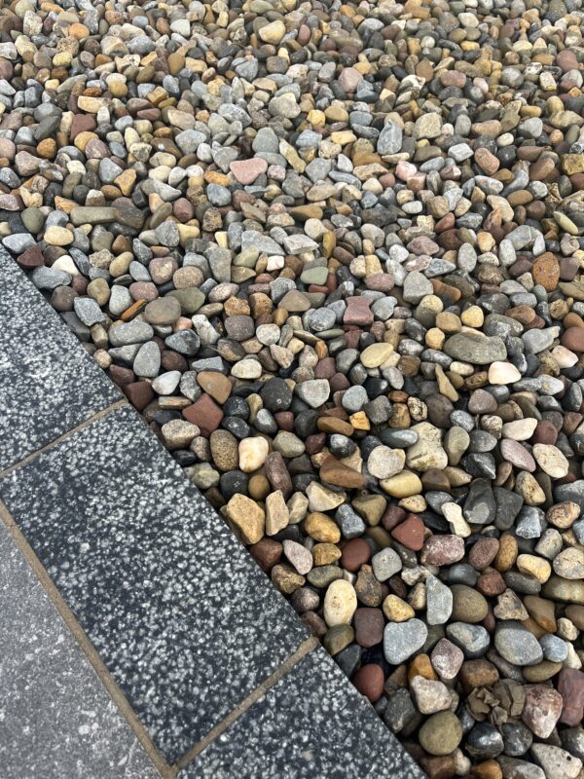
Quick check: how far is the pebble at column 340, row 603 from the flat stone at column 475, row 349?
9.7 inches

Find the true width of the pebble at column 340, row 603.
I'd say 0.9 inches.

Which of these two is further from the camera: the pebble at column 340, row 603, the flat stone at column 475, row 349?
Probably the flat stone.

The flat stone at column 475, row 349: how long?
2.0 inches end to end.

